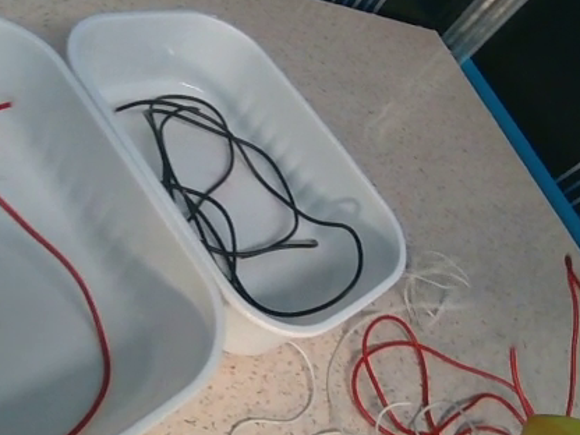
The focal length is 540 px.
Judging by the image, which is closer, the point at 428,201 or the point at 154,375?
the point at 154,375

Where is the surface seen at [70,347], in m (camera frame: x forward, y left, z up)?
(0.274, 0.116, -0.069)

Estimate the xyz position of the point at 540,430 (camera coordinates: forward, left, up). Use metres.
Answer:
(0.089, -0.040, -0.034)

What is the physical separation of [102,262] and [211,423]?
11.1 cm

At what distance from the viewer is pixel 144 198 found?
0.28 m

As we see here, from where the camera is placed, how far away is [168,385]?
0.821 ft

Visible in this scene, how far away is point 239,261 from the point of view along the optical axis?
0.37 meters

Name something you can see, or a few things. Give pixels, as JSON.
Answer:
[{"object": "black cable", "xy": [239, 208]}, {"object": "single red wire", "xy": [74, 272]}]

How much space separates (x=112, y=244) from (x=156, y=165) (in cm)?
8.8

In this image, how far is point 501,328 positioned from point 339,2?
44.1cm

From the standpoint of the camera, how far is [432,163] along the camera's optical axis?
592mm

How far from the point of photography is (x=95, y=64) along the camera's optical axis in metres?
0.36

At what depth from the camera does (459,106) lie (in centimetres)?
71.0

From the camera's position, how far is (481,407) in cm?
42.1

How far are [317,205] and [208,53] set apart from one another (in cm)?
14.6

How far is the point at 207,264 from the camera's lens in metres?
0.28

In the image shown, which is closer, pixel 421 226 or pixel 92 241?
pixel 92 241

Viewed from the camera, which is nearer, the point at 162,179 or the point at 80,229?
the point at 80,229
